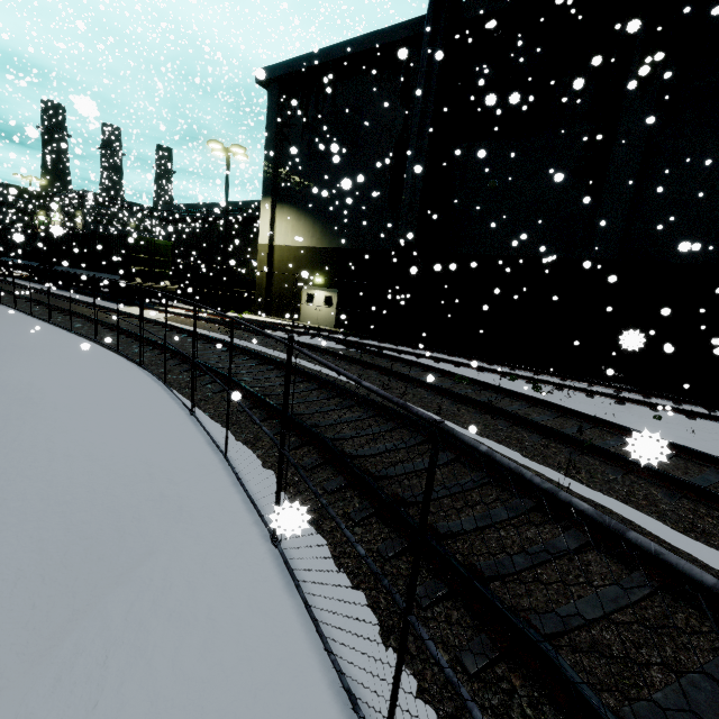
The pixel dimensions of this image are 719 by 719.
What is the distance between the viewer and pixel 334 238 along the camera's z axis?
22.3 m

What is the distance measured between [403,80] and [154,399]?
19769 mm

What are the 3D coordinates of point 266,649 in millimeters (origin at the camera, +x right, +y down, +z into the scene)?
(-677, 2121, 2625)

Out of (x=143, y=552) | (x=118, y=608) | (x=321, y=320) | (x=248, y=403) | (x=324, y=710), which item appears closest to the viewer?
(x=324, y=710)

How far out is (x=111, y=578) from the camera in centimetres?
329

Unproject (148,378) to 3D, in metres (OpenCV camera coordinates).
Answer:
(-5.11, 0.45, 8.72)

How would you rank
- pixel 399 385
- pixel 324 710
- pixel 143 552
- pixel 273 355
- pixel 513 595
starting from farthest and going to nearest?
pixel 273 355 > pixel 399 385 > pixel 143 552 > pixel 513 595 > pixel 324 710

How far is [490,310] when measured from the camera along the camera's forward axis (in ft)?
57.9

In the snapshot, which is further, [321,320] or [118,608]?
[321,320]

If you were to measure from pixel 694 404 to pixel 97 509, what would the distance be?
16403mm

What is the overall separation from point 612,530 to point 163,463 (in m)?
5.33

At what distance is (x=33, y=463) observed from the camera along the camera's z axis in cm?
473

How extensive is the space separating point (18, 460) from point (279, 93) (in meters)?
26.1

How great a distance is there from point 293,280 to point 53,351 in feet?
51.7

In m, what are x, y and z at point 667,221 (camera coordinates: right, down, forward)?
(11.82, -5.27, 13.77)

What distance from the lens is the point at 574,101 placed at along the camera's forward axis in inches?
591

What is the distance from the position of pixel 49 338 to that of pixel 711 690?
15737mm

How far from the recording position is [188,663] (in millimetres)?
2477

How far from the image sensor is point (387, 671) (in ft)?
8.44

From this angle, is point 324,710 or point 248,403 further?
point 248,403

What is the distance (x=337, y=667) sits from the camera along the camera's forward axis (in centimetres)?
251

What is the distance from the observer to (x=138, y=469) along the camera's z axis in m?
4.77

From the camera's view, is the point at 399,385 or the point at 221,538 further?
the point at 399,385
